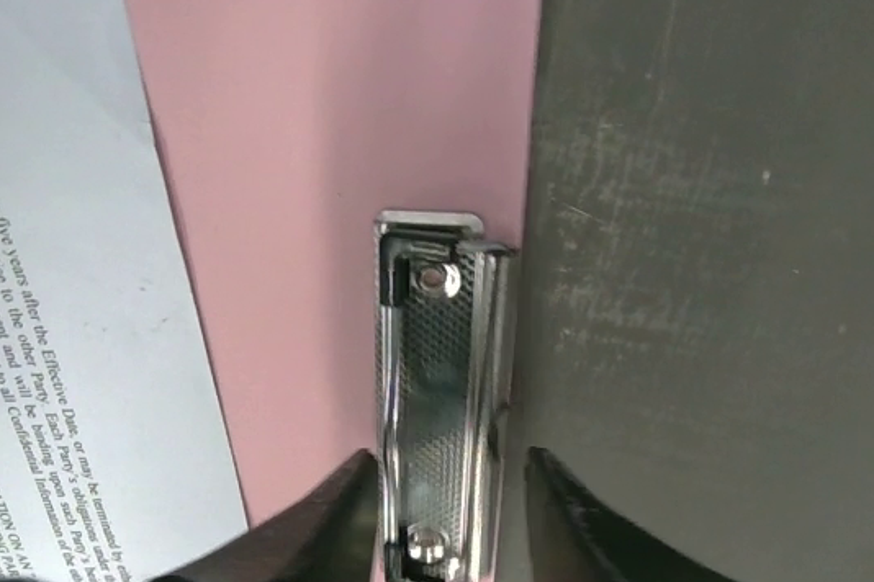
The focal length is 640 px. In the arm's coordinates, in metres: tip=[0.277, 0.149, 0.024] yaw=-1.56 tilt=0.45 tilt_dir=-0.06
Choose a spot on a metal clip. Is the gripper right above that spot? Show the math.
Metal clip: pixel (444, 278)
Where the gripper would land: (451, 448)
Error right in the image: about -0.003 m
Error up in the image: about 0.042 m
Image right, in the arm's axes = (cos(yaw), sin(yaw)) = (cos(-1.56), sin(-1.56)) = (0.011, -1.000)
Image up, in the arm's axes = (-sin(yaw), cos(yaw)) = (1.000, 0.011)
Move = error right * image right + error up * image up = -0.003 * (0.011, -1.000) + 0.042 * (1.000, 0.011) = (0.042, 0.003) m
New position = tip + move = (0.277, 0.149) + (0.042, 0.003) = (0.319, 0.152) m
Length of the move = sqrt(0.042^2 + 0.003^2) = 0.042 m
Lined up (within 0.02 m)? 0.042 >= 0.02, so no
